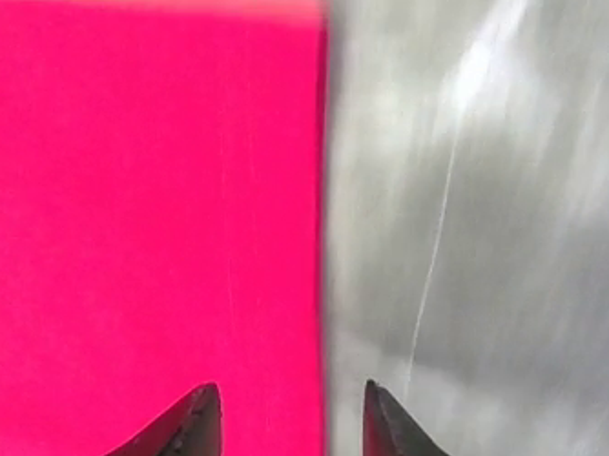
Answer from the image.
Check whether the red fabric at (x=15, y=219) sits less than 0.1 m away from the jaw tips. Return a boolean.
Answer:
true
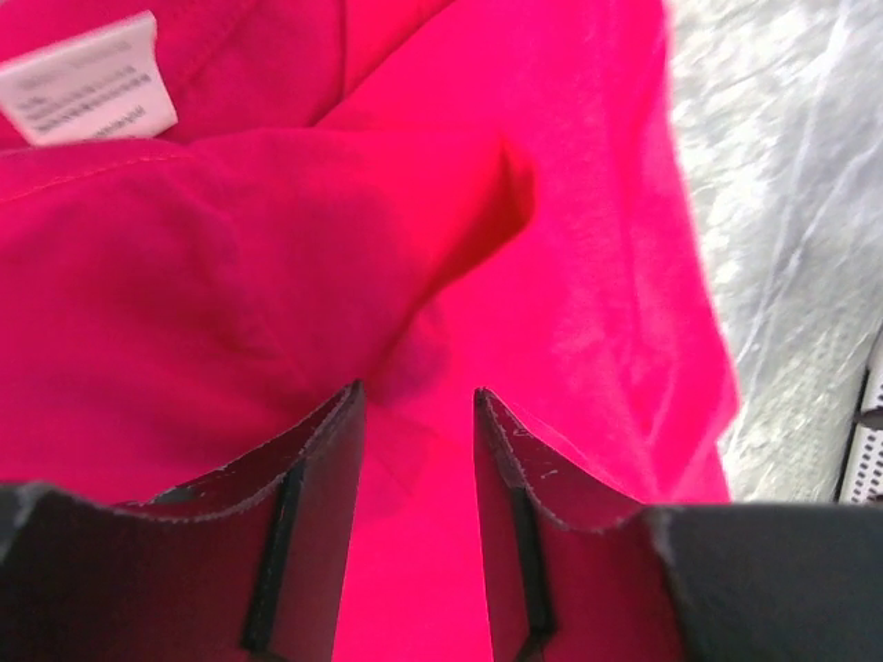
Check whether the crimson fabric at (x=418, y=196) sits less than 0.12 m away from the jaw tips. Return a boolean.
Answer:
true
